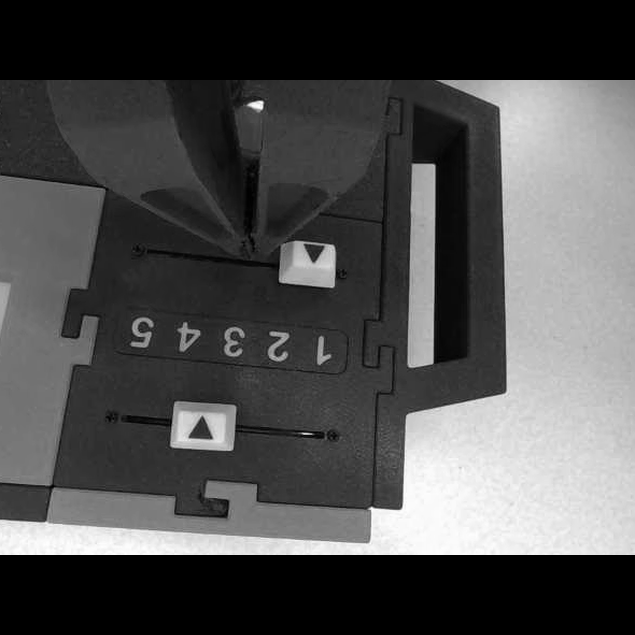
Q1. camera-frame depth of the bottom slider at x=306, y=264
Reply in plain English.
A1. The camera is separated from the bottom slider at x=306, y=264 by 14.9 cm.

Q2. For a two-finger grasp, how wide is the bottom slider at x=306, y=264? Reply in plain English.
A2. The true width of the bottom slider at x=306, y=264 is 1.9 cm.

